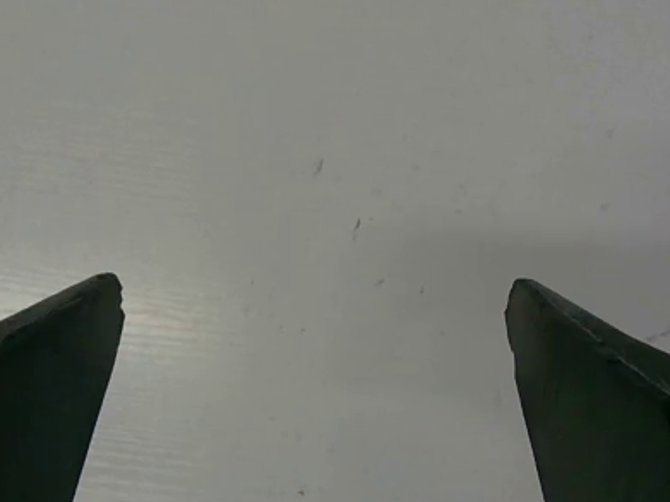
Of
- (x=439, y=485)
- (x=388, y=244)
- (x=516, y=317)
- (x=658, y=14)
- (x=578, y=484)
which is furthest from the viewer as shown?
(x=658, y=14)

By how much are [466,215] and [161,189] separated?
15.1 centimetres

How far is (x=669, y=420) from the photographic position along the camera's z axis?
0.077 metres

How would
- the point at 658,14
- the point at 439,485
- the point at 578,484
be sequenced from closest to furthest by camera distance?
1. the point at 578,484
2. the point at 439,485
3. the point at 658,14

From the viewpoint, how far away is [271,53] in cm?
35.1

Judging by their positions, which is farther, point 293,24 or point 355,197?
point 293,24

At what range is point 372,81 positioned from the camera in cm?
34.6

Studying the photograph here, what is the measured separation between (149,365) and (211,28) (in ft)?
0.586

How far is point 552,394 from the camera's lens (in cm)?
11.8

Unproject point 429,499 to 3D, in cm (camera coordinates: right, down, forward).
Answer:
(4.1, 10.7, 29.9)

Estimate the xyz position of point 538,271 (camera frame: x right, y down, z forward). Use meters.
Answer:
(0.097, 0.009, 0.321)

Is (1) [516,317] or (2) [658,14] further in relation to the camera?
(2) [658,14]

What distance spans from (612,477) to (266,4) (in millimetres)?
321

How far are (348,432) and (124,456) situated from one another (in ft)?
0.330

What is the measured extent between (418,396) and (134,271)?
146 mm

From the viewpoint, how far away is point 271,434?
12.06 inches

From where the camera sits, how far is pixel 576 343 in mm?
106

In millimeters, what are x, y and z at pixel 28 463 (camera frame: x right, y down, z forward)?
(-49, 34, 110)

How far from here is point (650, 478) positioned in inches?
3.23

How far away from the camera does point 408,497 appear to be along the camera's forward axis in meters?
0.299

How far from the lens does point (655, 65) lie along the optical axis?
13.56 inches

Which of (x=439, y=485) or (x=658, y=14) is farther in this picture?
(x=658, y=14)

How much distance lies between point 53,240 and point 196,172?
7.7 centimetres
